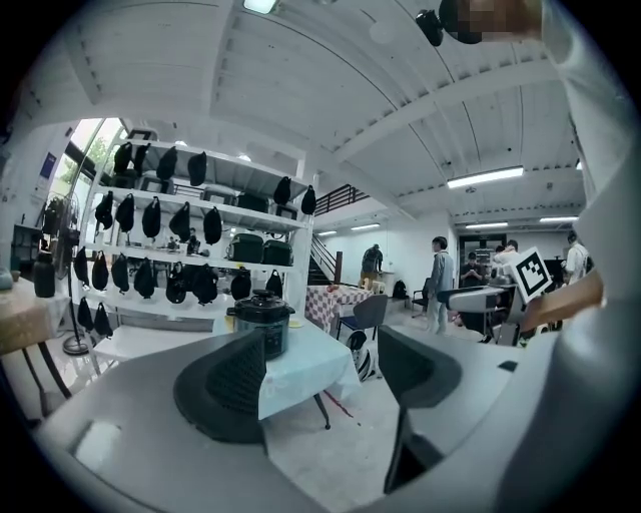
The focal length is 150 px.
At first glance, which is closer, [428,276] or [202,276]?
[202,276]

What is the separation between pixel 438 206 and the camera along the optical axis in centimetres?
350.6

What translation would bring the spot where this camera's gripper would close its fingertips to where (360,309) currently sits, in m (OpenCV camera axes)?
(0.385, 0.525, 1.408)

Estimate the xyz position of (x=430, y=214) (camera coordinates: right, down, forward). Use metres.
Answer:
(3.122, -1.151, 3.785)

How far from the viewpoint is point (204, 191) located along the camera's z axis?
107.3cm

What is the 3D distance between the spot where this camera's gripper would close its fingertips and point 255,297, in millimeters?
635

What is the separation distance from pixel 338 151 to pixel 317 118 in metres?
0.670

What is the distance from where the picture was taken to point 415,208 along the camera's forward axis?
3.924 m

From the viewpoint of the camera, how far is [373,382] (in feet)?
3.927

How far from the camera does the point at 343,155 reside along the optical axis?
84.36 inches

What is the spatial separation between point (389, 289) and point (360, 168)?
338.6 cm

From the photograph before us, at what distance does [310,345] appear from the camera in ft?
2.376

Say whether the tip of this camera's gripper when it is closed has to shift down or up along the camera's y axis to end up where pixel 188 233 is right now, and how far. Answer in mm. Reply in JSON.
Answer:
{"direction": "up", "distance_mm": 195}

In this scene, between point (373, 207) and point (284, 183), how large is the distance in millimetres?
3528

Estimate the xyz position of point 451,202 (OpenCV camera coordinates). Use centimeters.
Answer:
(330.5, -132.9, 308.9)

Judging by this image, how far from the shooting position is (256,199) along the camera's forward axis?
4.328ft

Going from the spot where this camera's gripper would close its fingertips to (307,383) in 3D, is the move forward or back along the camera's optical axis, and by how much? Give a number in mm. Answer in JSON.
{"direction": "forward", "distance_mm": 423}

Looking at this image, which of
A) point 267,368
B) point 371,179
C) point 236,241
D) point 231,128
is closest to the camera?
point 267,368

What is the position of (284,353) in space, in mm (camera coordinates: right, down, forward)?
(-176, 460, 618)

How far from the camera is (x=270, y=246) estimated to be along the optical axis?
1426 mm

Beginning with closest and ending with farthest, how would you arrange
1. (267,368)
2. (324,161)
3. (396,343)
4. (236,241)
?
(396,343) → (267,368) → (236,241) → (324,161)

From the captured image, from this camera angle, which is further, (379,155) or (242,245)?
(379,155)

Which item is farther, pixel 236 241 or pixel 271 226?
pixel 271 226

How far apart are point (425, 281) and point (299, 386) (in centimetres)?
432.0

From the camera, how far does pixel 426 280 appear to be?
134.11 inches

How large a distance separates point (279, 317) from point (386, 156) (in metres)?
2.775

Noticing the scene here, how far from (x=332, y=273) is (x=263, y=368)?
530.9cm
